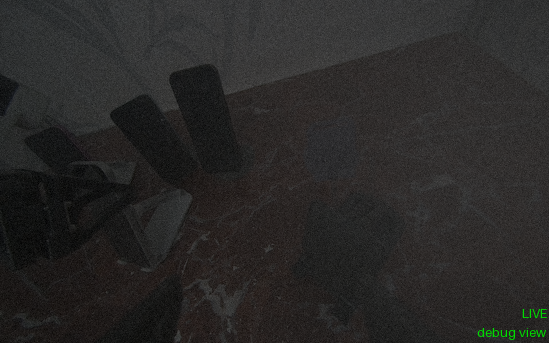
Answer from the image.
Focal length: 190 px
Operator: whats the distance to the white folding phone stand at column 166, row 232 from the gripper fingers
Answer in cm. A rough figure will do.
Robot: 28cm.
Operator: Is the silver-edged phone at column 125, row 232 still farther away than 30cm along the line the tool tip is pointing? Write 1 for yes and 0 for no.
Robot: 0
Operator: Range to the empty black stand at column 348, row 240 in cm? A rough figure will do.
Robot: 16cm.
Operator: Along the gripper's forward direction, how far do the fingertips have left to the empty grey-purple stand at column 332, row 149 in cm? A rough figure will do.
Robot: 18cm.
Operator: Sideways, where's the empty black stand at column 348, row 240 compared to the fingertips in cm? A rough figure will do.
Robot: Right by 7cm.
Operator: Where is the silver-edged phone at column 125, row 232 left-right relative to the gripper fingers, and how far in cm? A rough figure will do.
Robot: Left by 18cm.
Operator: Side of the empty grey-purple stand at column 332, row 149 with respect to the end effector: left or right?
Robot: Right.
